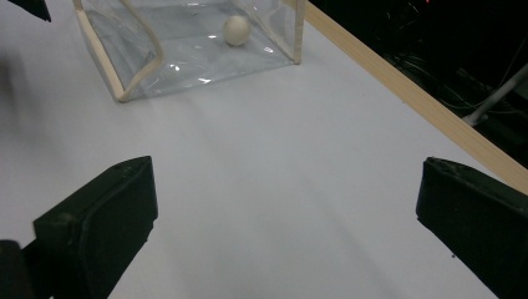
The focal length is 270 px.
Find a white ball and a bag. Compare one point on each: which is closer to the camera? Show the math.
White ball: pixel (237, 28), depth ≈ 37.3 cm
Bag: pixel (162, 52), depth ≈ 26.9 cm
Comparison: 26.9 < 37.3
Closer to the camera: bag
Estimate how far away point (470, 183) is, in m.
0.071
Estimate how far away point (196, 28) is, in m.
0.407
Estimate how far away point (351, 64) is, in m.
0.416
